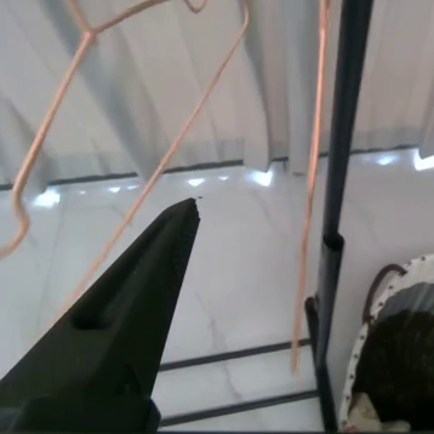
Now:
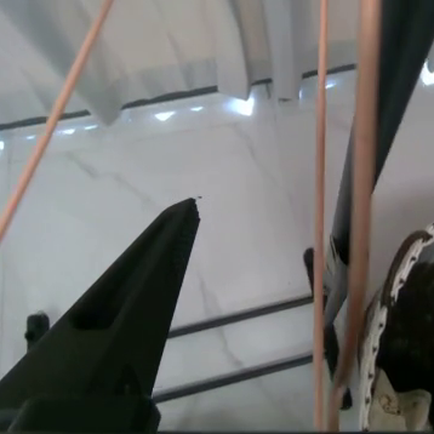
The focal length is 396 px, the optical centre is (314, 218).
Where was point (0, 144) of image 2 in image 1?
[57, 196]
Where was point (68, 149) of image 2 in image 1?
[113, 202]
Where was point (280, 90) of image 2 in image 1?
[294, 165]
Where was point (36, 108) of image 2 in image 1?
[94, 168]
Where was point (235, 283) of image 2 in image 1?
[242, 323]
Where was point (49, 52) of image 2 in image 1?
[116, 125]
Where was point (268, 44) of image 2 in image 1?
[287, 129]
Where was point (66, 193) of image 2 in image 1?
[106, 238]
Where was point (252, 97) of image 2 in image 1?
[271, 170]
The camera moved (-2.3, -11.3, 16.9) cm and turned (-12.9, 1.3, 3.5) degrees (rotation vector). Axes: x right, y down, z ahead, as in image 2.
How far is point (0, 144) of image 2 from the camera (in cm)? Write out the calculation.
In image 1: (57, 196)
Lens distortion: too large to triangulate
Depth ≈ 115.9 cm
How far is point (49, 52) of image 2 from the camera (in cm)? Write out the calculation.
In image 1: (116, 125)
Lens distortion: too large to triangulate
Depth ≈ 94.9 cm
